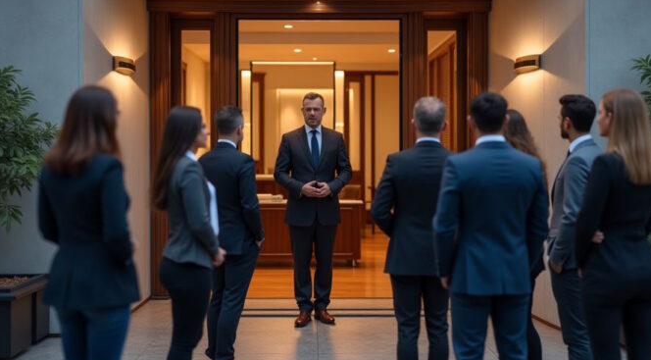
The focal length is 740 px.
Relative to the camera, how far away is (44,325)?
5.10m

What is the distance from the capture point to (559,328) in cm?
547

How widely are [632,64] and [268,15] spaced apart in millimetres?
3285

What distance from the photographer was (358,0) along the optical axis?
686 centimetres

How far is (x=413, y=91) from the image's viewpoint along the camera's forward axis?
22.6ft

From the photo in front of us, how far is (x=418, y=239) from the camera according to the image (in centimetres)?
345

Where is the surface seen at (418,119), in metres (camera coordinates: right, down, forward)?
(0.42, -0.28, 3.40)

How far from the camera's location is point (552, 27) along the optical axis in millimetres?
5602

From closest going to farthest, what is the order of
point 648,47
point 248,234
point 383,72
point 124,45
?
point 248,234 → point 648,47 → point 124,45 → point 383,72

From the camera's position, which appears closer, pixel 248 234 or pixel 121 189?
pixel 121 189

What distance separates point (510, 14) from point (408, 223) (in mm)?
3528

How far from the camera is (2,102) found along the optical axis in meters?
4.65

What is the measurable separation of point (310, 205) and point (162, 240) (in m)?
1.88

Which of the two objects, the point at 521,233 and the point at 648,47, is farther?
the point at 648,47

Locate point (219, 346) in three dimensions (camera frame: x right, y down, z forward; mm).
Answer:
(-610, 955, 4241)

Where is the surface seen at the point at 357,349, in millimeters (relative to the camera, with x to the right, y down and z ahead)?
(214, 1138, 4969)

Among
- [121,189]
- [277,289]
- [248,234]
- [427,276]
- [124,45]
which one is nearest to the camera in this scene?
[121,189]

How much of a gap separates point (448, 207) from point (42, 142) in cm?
325

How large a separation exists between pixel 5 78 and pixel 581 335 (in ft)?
12.4

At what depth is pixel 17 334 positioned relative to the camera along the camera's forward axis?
4.63 metres

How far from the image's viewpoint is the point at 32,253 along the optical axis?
5.19 m

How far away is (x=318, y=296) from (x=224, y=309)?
1.67m

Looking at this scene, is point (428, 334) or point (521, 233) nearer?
point (521, 233)
